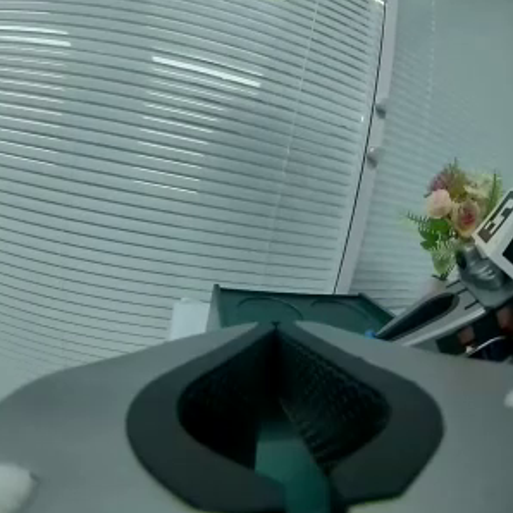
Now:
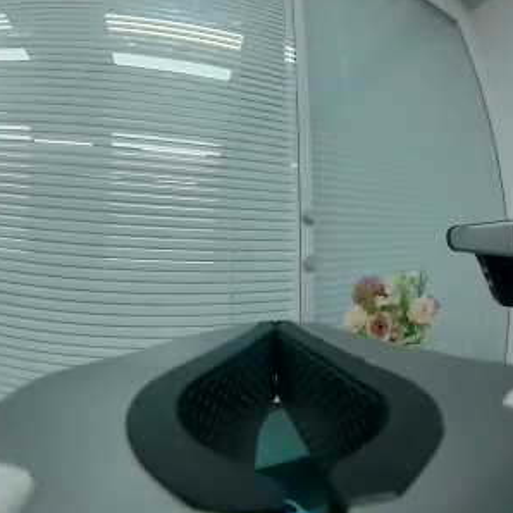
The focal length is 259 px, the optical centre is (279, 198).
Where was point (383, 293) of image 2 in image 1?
[471, 184]
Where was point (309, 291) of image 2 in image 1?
[367, 189]
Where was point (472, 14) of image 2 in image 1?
out of view
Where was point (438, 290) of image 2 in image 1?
hidden
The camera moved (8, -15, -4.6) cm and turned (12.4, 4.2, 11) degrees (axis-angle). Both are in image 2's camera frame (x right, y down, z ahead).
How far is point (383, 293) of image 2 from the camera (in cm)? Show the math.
In image 1: (471, 184)
Lens distortion: too large to triangulate
Depth by eye ≈ 38.1 cm
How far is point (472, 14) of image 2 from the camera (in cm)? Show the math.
In image 1: out of view, so can't triangulate
Depth by eye ≈ 134.3 cm
